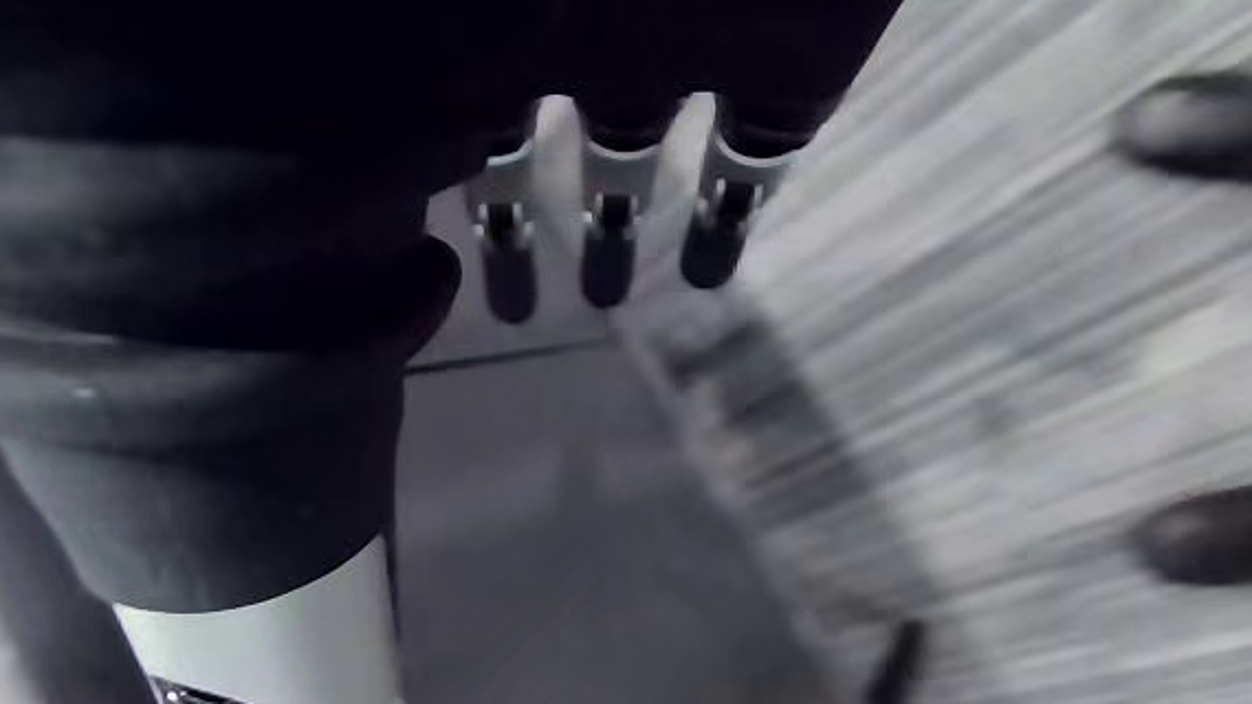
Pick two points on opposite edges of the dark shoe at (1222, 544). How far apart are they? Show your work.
True size ≈ 6.5 cm
Edges: (1216, 490), (1227, 584)
Apparent size = √((1227 - 1216)² + (584 - 490)²) = 95 px
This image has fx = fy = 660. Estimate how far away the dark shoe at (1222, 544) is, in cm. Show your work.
Depth = focal length × true size / apparent size = 660 × 6.5 / 95 = 45.2 cm
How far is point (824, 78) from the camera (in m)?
0.090
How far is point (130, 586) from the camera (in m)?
0.063
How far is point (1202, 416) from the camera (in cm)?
46.2
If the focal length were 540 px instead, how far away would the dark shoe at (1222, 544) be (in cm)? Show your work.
Depth = focal length × true size / apparent size = 540 × 6.5 / 95 = 36.9 cm
